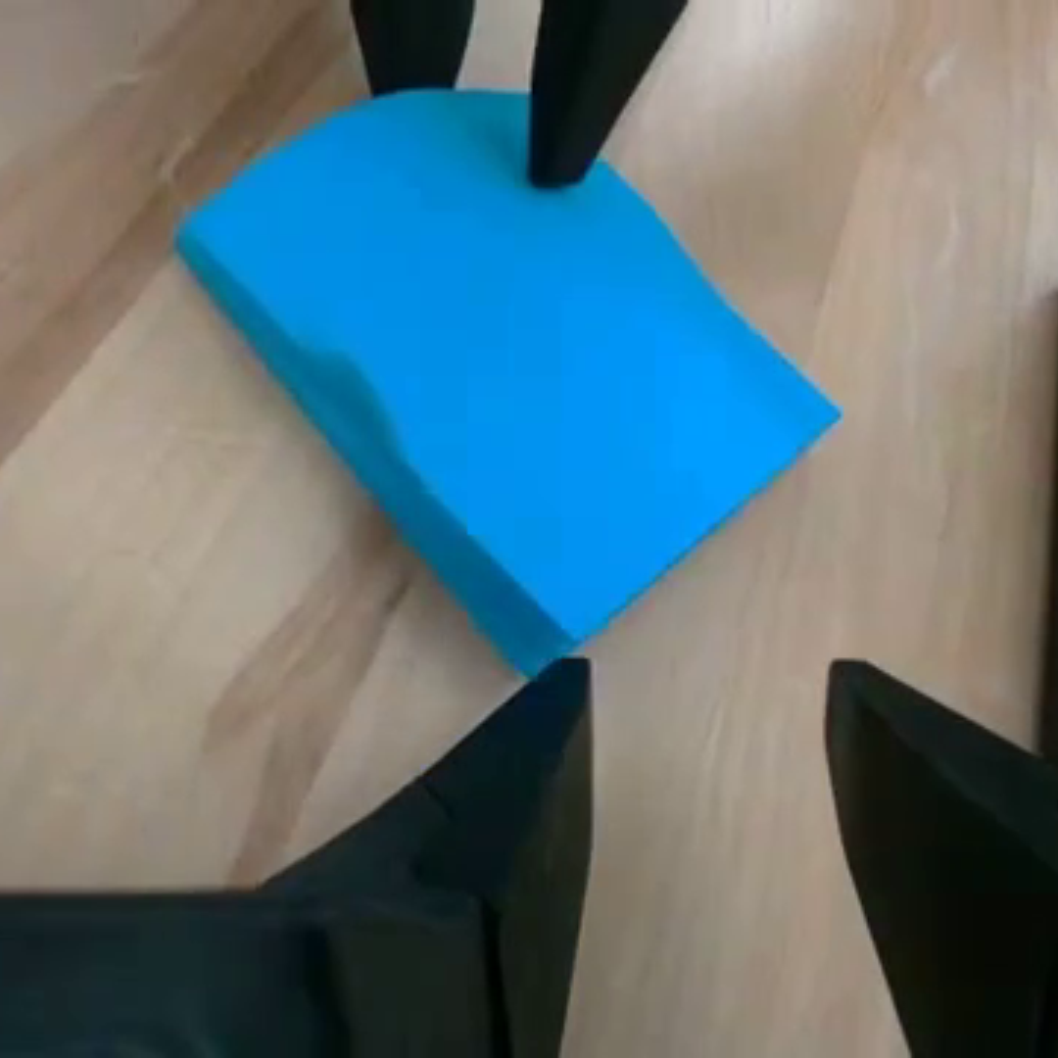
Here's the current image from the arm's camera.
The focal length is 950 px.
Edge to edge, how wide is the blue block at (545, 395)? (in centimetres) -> 7.5
